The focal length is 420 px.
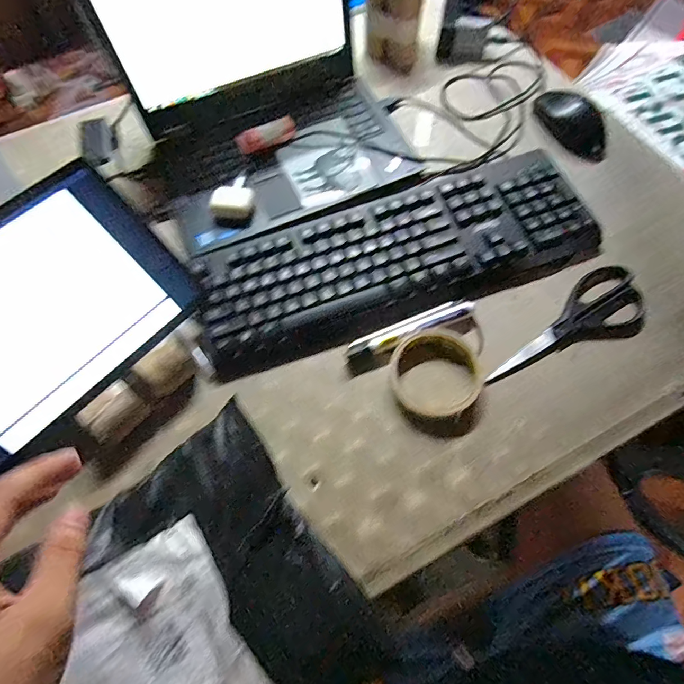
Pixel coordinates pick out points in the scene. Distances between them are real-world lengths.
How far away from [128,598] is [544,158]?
605mm

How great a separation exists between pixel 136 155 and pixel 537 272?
21.55 inches

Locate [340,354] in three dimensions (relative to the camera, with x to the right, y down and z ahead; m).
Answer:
(-0.002, 0.013, 0.429)

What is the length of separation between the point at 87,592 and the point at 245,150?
0.505 metres

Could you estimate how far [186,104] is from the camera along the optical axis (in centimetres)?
57.0

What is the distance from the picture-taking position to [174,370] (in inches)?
15.70

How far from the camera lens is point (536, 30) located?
7.422 feet

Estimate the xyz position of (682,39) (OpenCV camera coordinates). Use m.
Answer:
(0.679, -0.604, 0.843)

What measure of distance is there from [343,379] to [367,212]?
19.4cm

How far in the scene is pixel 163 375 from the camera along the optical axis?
1.286 feet

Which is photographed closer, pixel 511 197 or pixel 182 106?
pixel 511 197

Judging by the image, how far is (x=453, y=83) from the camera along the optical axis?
2.006 ft

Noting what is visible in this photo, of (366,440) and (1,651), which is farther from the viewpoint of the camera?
(366,440)

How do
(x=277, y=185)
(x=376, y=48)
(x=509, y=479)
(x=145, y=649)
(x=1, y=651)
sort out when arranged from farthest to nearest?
1. (x=376, y=48)
2. (x=277, y=185)
3. (x=509, y=479)
4. (x=145, y=649)
5. (x=1, y=651)

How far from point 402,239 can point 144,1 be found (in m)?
0.415

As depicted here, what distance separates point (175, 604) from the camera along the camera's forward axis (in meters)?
0.311

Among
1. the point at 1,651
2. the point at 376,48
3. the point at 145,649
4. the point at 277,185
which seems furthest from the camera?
the point at 376,48

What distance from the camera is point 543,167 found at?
0.498m

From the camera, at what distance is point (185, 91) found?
56.2cm

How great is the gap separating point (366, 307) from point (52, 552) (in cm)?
31.5

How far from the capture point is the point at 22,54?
2.081 metres

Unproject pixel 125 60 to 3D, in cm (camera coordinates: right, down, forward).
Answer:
(-26.2, -34.0, 51.1)

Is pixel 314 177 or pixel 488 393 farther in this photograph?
pixel 314 177
